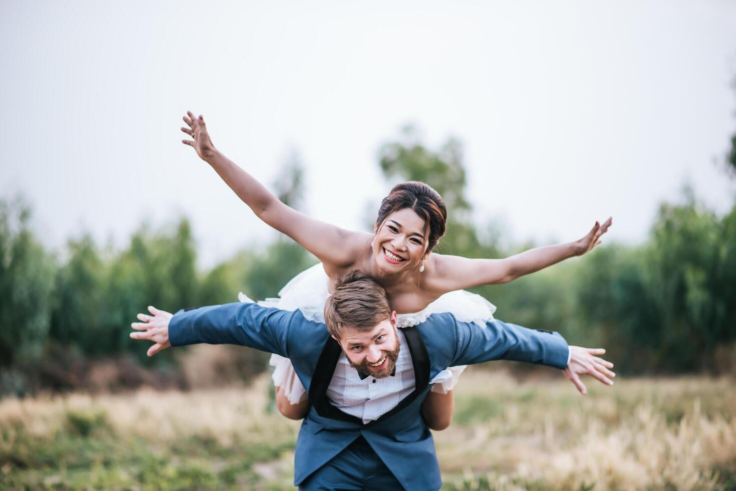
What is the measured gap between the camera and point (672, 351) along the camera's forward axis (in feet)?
46.8

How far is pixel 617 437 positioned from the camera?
6223 millimetres

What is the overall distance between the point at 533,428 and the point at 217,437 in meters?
4.95

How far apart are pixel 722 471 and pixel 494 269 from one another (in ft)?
11.8

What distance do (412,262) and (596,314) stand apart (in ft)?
48.8

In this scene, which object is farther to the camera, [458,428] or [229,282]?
[229,282]

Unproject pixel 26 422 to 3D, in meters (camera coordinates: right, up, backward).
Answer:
(-4.98, -2.58, -8.37)

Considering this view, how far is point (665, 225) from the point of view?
43.2 ft

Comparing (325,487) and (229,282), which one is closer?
(325,487)

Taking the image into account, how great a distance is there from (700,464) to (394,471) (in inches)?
144

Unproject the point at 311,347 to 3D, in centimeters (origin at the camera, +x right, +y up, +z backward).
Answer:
(-32, -58, -326)

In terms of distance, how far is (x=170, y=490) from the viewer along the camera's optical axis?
621 centimetres

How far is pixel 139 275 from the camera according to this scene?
575 inches

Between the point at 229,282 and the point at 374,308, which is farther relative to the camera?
the point at 229,282

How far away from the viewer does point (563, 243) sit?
364 cm

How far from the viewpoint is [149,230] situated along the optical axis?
15.4 m

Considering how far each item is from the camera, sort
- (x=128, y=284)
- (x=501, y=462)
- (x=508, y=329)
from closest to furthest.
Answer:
(x=508, y=329), (x=501, y=462), (x=128, y=284)

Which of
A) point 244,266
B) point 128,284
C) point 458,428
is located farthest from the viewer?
point 244,266

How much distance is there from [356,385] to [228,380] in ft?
40.9

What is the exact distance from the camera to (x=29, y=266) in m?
11.6

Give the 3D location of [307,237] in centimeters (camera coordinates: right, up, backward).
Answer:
(-36, 5, -340)

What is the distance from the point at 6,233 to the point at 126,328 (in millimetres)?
3974

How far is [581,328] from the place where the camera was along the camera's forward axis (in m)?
17.2
